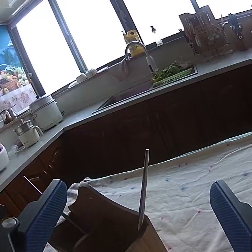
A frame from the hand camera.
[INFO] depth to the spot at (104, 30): 1.87 m
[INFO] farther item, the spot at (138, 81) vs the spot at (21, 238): The spot at (138, 81)
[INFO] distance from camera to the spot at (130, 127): 1.36 m
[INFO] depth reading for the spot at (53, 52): 2.12 m
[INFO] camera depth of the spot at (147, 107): 1.27 m
